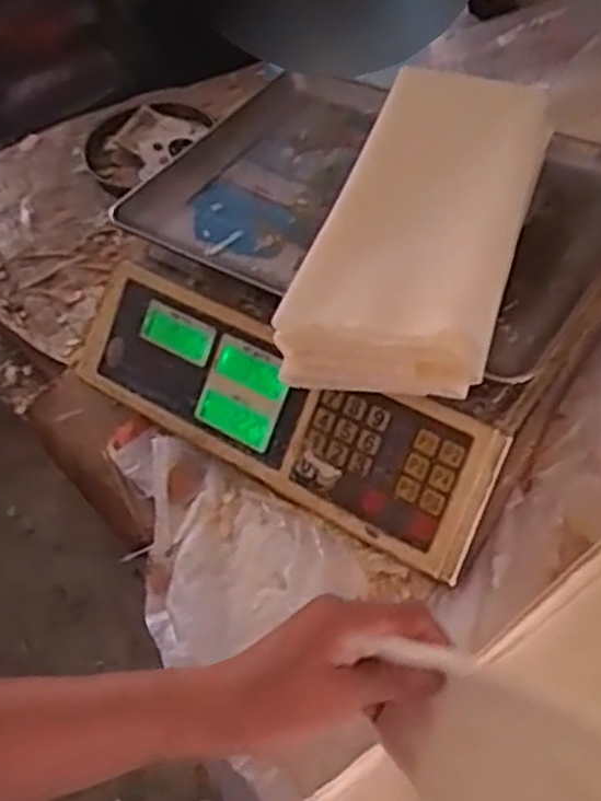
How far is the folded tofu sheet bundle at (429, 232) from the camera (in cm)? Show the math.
Edge pixels: (454, 72), (366, 391)
True size ≈ 20.3 cm
Size in pixels = sqrt((454 - 366)^2 + (391 - 72)^2) = 331 px
Focal length ≈ 820 px
Distance = focal length * true size / size in pixels = 820 * 20.3 / 331 = 50.3 cm
